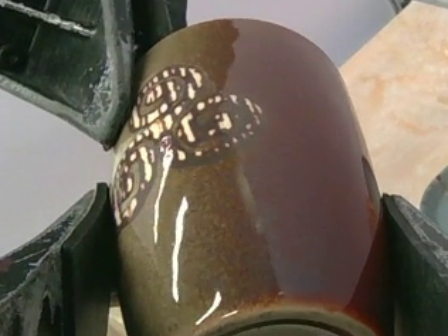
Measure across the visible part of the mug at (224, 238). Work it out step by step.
Real span ≈ 5.1 cm
Edges: (120, 248), (384, 225)
Span in the image = √((384 − 120)² + (248 − 225)²) = 265 px
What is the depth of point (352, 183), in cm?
12.1
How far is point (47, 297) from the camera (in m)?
0.09
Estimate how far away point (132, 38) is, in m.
0.15
